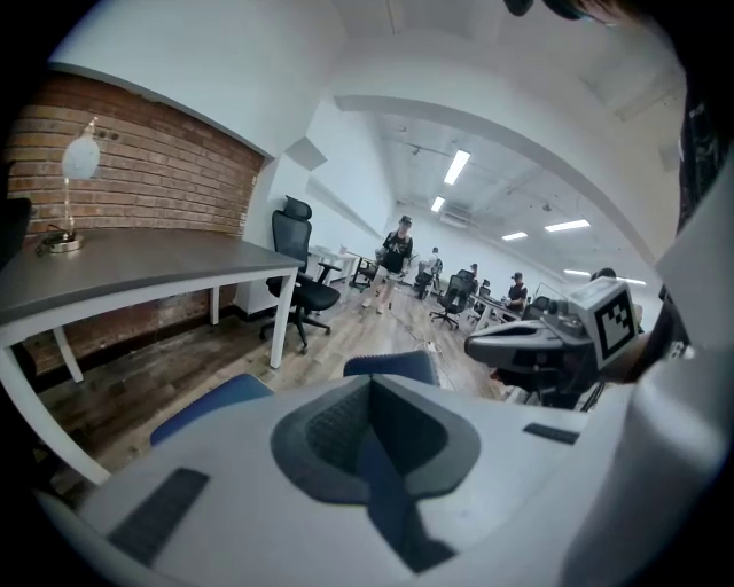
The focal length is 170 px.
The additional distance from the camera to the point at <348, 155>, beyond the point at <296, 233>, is 53 cm.
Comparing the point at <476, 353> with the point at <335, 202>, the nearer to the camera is the point at <476, 353>.
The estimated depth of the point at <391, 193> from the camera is 456 cm.
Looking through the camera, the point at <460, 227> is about 486 cm away.
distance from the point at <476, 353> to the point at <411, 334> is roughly 226 cm
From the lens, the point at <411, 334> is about 231 cm away.
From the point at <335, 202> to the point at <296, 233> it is 124 cm.
